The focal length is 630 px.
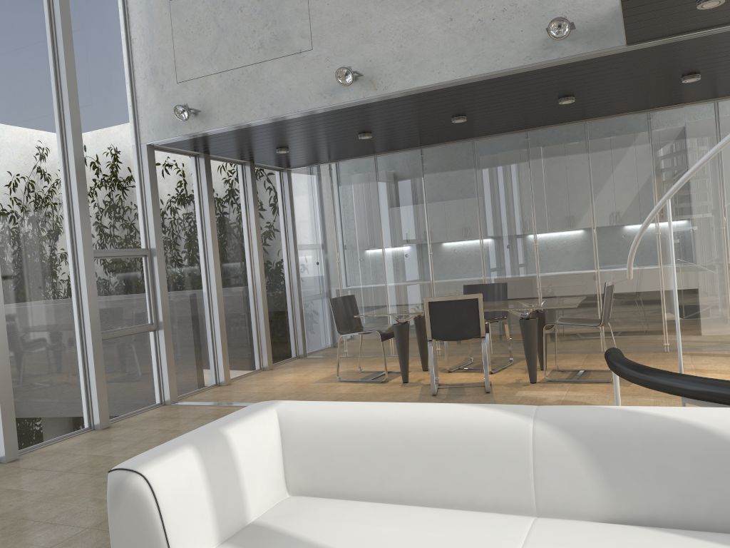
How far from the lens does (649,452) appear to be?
2069mm

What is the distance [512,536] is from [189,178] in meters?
6.04

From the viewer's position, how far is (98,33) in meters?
6.13

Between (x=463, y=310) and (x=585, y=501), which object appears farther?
(x=463, y=310)

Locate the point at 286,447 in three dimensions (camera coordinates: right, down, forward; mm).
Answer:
(-329, 726, 2642)

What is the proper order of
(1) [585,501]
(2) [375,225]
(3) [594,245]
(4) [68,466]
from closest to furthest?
(1) [585,501], (4) [68,466], (3) [594,245], (2) [375,225]

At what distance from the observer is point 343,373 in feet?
24.6

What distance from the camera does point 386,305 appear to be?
848 cm

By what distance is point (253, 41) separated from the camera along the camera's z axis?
231 inches

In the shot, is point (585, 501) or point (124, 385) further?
point (124, 385)

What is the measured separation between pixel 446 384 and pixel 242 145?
3.40 meters

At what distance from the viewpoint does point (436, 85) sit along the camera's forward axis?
517cm

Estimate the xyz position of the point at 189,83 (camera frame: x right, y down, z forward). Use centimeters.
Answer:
(-172, -186, 619)

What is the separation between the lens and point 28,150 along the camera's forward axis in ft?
17.5

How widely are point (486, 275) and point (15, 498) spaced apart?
5.57 meters

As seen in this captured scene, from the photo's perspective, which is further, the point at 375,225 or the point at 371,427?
the point at 375,225

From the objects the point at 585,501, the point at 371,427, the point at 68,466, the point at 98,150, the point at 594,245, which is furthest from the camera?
the point at 594,245

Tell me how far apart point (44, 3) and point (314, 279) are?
4.63m

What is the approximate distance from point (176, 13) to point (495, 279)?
465 cm

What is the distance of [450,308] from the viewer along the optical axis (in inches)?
228

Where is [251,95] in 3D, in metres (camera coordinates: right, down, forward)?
(-1.06, -1.67, 5.90)

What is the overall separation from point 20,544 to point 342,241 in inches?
231

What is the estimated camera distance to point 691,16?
13.4 ft
